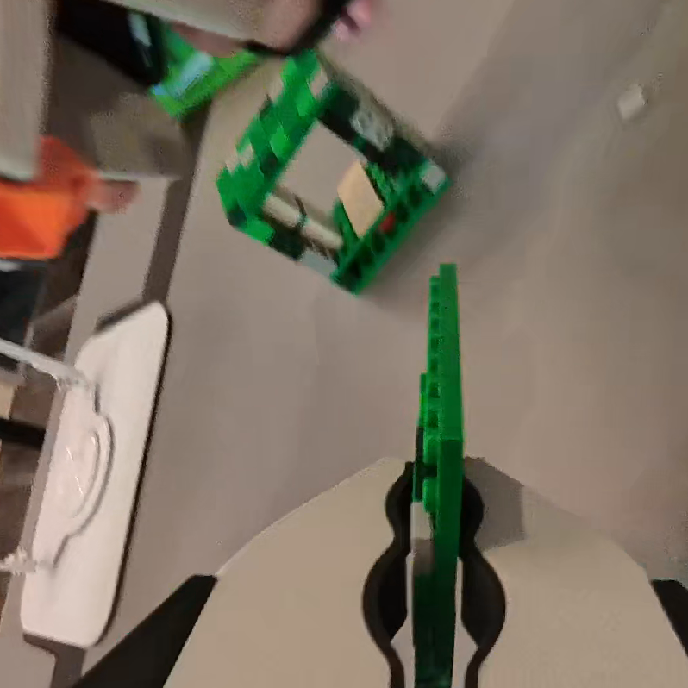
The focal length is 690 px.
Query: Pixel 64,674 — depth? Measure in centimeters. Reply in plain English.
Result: The photo places pixel 64,674 at a depth of 43.2 centimeters.
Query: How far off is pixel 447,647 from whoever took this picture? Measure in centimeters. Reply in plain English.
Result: Pixel 447,647 lies at roughly 10.1 centimeters from the camera.
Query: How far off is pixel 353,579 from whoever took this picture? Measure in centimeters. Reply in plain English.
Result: Measured from the camera, pixel 353,579 is 9.0 centimeters away.
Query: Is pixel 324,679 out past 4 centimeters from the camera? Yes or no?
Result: Yes
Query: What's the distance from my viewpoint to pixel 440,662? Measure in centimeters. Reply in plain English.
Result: The distance from the camera to pixel 440,662 is 10.2 centimeters.
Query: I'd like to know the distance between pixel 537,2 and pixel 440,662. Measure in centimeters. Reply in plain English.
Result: Measured point to point, pixel 537,2 and pixel 440,662 are 27.1 centimeters apart.
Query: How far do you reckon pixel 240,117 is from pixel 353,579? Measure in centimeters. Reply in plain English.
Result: From pixel 240,117 to pixel 353,579 it is 44.7 centimeters.
